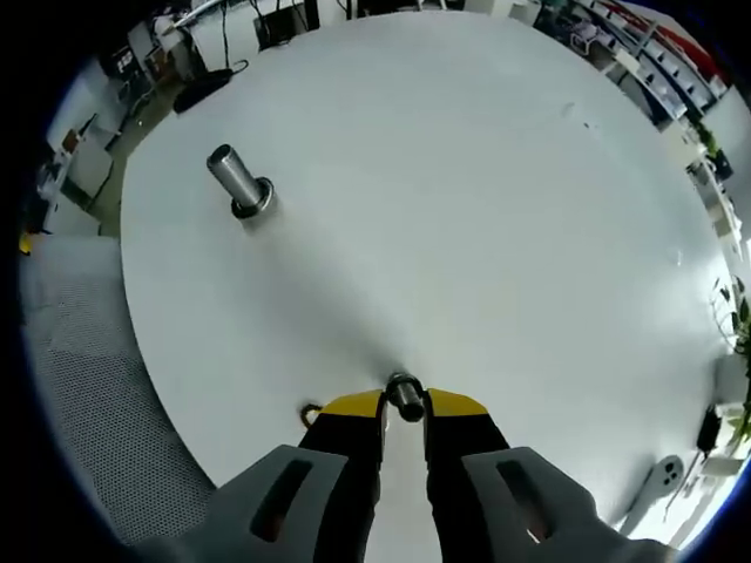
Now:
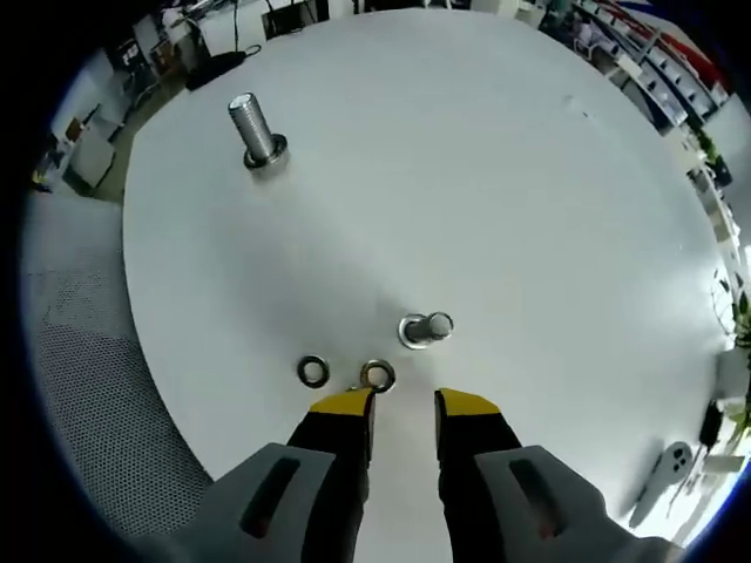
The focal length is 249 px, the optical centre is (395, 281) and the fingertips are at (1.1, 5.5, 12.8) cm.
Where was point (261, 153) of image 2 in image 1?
[248, 201]
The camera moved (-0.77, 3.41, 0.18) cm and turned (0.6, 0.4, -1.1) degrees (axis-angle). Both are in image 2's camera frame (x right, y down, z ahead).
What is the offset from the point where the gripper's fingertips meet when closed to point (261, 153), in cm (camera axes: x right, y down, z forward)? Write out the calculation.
Same point in image 1: (248, 201)
Lens distortion: too large to triangulate
Estimated depth ≈ 13.4 cm
Right of the camera ≈ -9.1 cm
Down from the camera ≈ -8.7 cm
From the fingertips = (right, down, depth) - fingertips = (-9.1, -8.7, 13.4) - (1.1, 5.5, 12.8) = (-10.2, -14.2, 0.6) cm
Is that point where the fingertips would close? no
